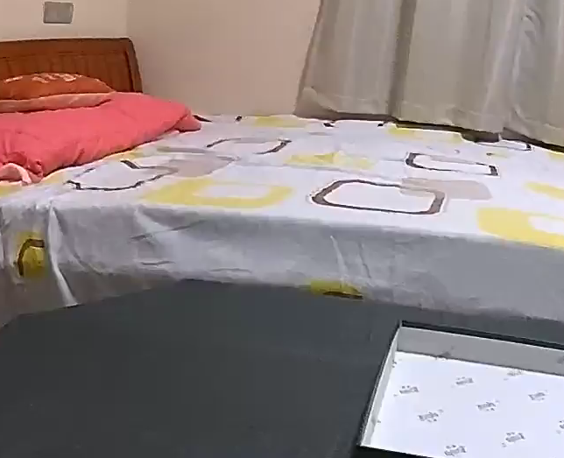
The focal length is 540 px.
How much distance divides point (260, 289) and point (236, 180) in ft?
1.181

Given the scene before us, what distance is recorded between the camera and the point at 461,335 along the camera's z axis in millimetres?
510

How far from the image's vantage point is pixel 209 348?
0.557 m

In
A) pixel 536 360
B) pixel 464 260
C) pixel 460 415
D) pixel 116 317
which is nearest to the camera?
pixel 460 415

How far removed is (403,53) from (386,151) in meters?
0.683

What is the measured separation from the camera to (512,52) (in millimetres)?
1824

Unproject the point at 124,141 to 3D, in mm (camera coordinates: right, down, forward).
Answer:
(-453, -265, 1493)

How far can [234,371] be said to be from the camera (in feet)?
1.674

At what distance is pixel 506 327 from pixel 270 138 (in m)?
1.115

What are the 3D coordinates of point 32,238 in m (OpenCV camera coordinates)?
(-0.455, -0.006, 0.910)

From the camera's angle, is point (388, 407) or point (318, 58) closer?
point (388, 407)

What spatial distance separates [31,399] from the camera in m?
0.461

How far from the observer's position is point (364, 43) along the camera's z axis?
1995 millimetres

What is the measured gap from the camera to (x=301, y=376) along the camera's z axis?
50.1 centimetres

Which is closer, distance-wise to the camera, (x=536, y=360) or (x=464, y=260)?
(x=536, y=360)

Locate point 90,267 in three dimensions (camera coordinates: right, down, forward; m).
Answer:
(-0.323, 0.050, 0.865)

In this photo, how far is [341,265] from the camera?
74.9 cm

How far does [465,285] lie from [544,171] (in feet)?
2.841

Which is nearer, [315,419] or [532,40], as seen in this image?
[315,419]

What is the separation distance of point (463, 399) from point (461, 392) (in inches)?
0.44

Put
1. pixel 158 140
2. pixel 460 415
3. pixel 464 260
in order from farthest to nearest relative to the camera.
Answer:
pixel 158 140 → pixel 464 260 → pixel 460 415

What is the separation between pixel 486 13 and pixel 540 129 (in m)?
0.492

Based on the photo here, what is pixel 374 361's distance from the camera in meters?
0.532
